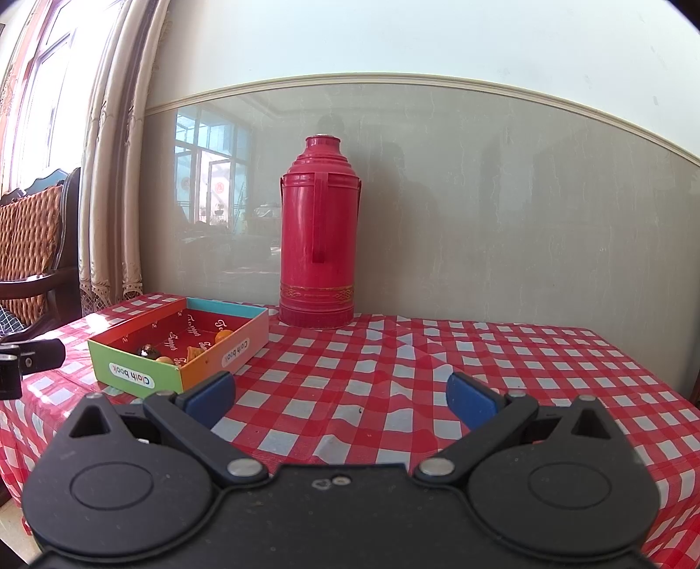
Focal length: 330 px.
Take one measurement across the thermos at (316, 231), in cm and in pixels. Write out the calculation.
Real size ≈ 14.2 cm
Edges: (281, 231), (356, 232)
Apparent size = √((356 − 281)² + (232 − 231)²) = 75 px
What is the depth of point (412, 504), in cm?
4.6
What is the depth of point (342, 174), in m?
0.555
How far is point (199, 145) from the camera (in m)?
0.738
